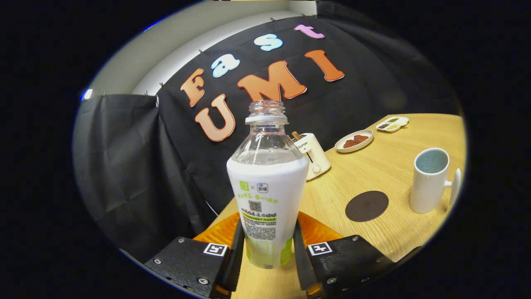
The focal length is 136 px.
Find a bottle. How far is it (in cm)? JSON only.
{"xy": [267, 199], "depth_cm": 8.3}
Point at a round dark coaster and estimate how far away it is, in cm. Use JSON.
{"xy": [367, 206], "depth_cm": 20.9}
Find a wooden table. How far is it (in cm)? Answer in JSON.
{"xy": [373, 174], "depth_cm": 29.8}
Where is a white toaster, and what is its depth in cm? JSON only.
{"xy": [316, 155], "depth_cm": 46.9}
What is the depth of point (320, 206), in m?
0.309
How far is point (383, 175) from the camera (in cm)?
26.6
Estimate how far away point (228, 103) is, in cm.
76.2
